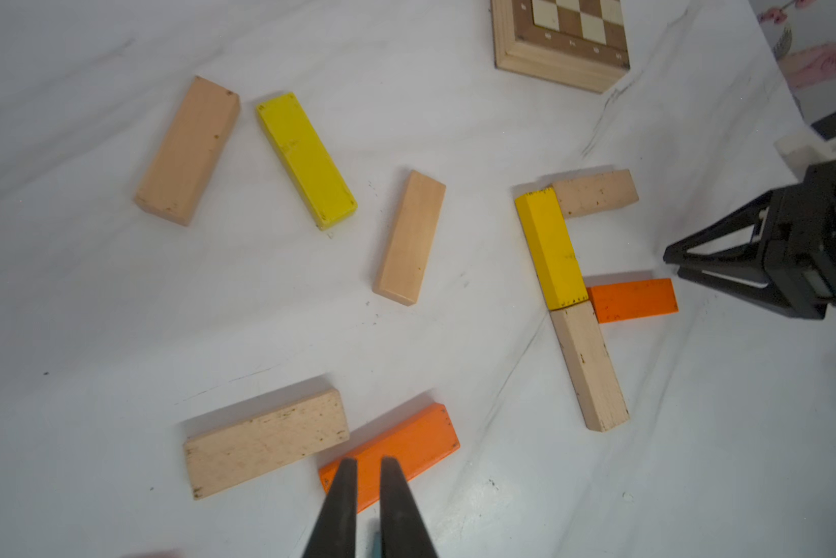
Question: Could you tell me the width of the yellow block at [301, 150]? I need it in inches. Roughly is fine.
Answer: ~1 in

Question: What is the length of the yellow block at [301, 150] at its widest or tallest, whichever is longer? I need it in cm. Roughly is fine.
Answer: ~9 cm

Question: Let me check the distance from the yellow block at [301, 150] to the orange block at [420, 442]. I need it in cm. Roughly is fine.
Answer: ~20 cm

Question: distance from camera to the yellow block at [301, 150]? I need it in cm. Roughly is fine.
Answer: ~23 cm

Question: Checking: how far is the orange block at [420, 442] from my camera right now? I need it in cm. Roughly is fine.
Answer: ~22 cm

